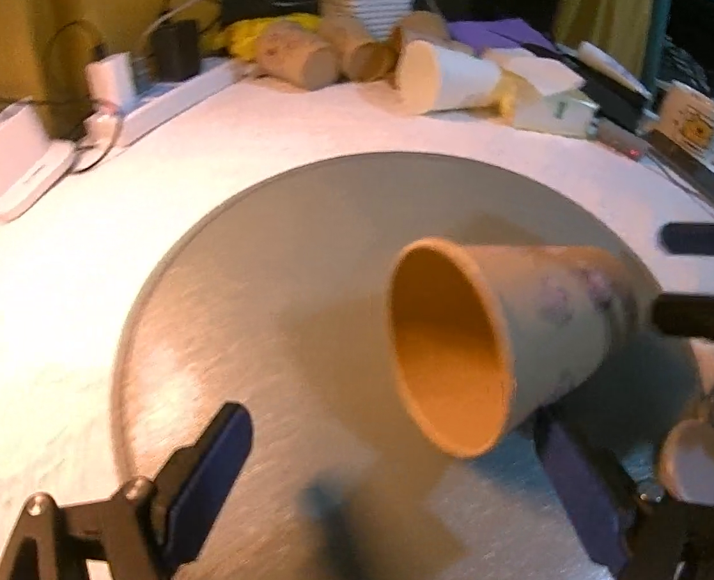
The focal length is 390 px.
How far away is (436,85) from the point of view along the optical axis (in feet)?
0.976

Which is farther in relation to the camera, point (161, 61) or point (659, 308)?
point (161, 61)

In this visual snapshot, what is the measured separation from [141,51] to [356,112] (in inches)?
9.94

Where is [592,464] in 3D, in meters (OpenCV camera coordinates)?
(0.056, 0.042, 0.074)

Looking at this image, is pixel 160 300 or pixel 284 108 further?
pixel 284 108

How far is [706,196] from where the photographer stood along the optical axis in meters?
0.285

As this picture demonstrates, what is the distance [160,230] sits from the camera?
8.87 inches

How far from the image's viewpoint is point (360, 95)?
1.204 feet

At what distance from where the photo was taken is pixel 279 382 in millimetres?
158

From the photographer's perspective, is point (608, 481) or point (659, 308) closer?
point (608, 481)

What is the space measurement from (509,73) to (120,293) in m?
0.364

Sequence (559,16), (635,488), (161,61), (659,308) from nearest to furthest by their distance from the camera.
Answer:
(635,488) → (659,308) → (161,61) → (559,16)

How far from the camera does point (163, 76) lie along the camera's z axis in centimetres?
34.6

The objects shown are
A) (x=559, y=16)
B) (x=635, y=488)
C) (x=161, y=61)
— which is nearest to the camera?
(x=635, y=488)

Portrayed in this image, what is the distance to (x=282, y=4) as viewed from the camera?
428 mm

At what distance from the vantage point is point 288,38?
34.8 cm

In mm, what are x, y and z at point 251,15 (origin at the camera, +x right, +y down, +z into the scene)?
(-149, -367, 416)

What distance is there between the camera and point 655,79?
75.6 cm

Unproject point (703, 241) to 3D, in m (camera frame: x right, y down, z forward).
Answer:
(0.185, -0.029, 0.148)

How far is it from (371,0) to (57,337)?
0.477m

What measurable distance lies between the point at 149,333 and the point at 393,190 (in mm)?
170

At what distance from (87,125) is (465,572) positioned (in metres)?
0.461
